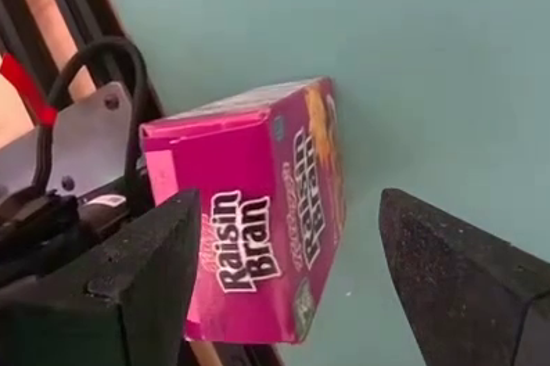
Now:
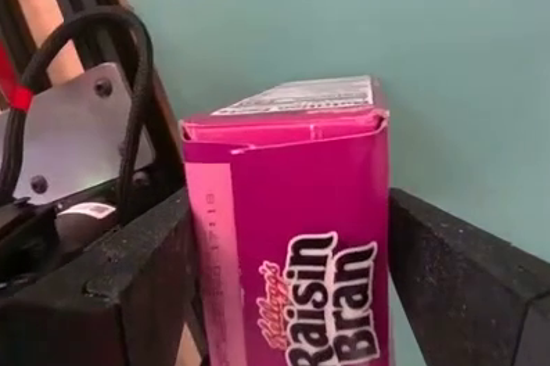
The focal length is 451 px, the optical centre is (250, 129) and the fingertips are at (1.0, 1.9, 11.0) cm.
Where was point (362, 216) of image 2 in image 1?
[259, 180]
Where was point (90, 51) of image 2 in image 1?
[100, 72]
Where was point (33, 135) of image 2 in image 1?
[60, 143]
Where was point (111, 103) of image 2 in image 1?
[118, 114]
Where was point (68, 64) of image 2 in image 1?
[84, 83]
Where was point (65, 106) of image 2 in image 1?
[83, 118]
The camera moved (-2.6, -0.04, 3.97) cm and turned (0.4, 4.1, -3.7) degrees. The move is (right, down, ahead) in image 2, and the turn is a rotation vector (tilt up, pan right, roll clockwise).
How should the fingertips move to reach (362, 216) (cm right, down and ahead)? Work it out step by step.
In image 1: (259, 180)
Lens distortion: small
Corrected for the turn = (259, 180) rotated by (-0.4, -4.1, 3.7) degrees = (223, 183)
Parallax in x = 223 − 362 = -139 px
Pixels from centre = 223 − 250 = -27 px
Depth = (focal length × move right − pixels from centre × move ahead) / parallax = (451 × (-2.6) − (-27) × 3.97) / (-139) = (-1172.6 − (-107.19)) / (-139) = -1065.41 / (-139) = 7.7 cm
Right of the camera = (x − centre x) × depth / focal length = (362 − 250) × 7.7 / 451 = 1.9 cm
Down from the camera = (y − centre y) × depth / focal length = (216 − 129) × 7.7 / 451 = 1.5 cm
From the fingertips = (right, down, depth) − fingertips = (1.9, 1.5, 7.7) − (1.0, 1.9, 11.0) = (0.9, -0.4, -3.3) cm
Between the fingers? maybe
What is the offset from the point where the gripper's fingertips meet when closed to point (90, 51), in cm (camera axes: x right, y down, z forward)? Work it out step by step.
In image 1: (100, 72)
Lens distortion: small
Corrected for the turn = (100, 72) rotated by (-0.4, -4.1, 3.7) degrees = (67, 63)
Parallax in x = 67 − 90 = -23 px
Pixels from centre = 67 − 250 = -183 px
Depth = (focal length × move right − pixels from centre × move ahead) / parallax = (451 × (-2.6) − (-183) × 3.97) / (-23) = (-1172.6 − (-726.51)) / (-23) = -446.09 / (-23) = 19.4 cm
Right of the camera = (x − centre x) × depth / focal length = (90 − 250) × 19.4 / 451 = -6.9 cm
Down from the camera = (y − centre y) × depth / focal length = (51 − 129) × 19.4 / 451 = -3.4 cm
From the fingertips = (right, down, depth) − fingertips = (-6.9, -3.4, 19.4) − (1.0, 1.9, 11.0) = (-7.9, -5.3, 8.4) cm
Between the fingers? no
